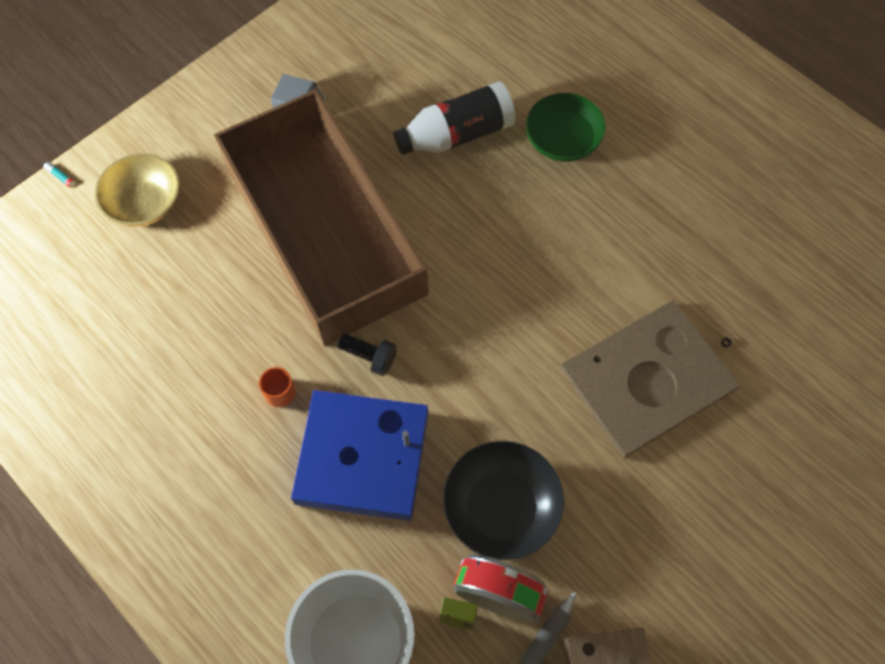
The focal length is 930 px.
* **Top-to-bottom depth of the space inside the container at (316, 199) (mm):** 58
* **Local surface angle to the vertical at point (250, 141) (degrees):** 0
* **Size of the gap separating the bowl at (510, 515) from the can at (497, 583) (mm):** 7
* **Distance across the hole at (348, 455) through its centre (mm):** 20
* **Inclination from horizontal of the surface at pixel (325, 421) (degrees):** 0
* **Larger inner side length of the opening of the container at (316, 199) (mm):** 265
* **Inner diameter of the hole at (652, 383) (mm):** 52
